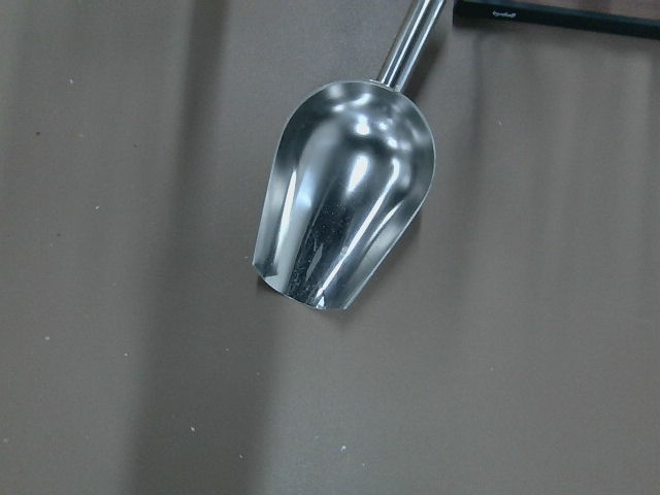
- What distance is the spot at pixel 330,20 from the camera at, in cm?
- That's 33.5 cm.
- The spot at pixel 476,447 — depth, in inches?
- The camera is 12.7 in from the spot at pixel 476,447.
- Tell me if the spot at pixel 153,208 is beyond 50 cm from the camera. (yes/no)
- No
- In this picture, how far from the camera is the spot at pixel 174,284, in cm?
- It's about 32.8 cm away.
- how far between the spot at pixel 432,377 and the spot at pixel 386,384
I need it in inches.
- That's roughly 1.3 in.
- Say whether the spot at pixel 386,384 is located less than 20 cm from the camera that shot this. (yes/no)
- No
